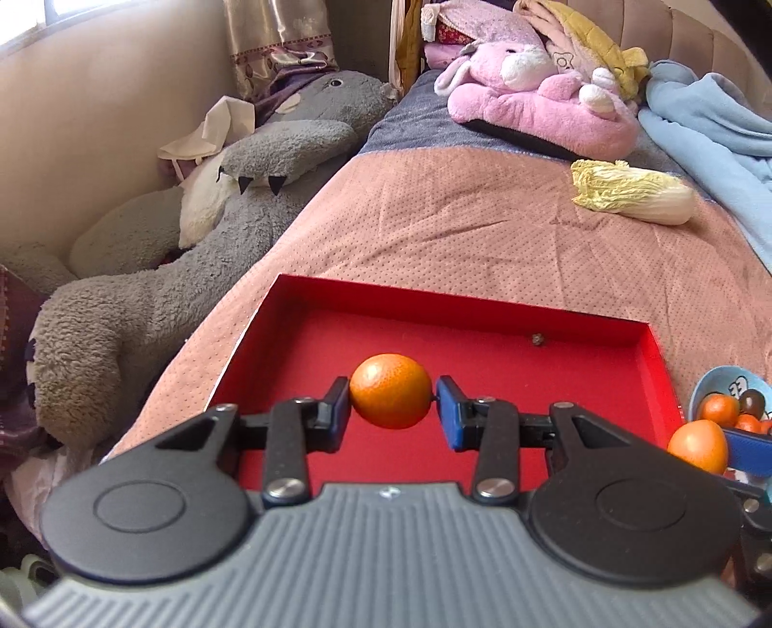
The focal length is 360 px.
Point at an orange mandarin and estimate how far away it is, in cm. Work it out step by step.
Position in the image: (391, 397)
Endpoints: (391, 353), (391, 429)
Span in the image = 429 − 353 = 76 px
Actual span ≈ 3.0 cm
Distance = focal length × actual span ÷ span in the image = 360 × 3.0 ÷ 76 = 14.2 cm
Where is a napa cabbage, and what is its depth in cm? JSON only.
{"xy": [637, 198], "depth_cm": 40.5}
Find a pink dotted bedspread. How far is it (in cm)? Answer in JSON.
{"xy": [483, 222], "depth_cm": 39.4}
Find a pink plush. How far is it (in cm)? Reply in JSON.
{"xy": [536, 111], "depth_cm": 50.6}
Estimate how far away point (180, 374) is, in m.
0.261
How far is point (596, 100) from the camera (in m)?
0.436
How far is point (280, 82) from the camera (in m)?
1.085
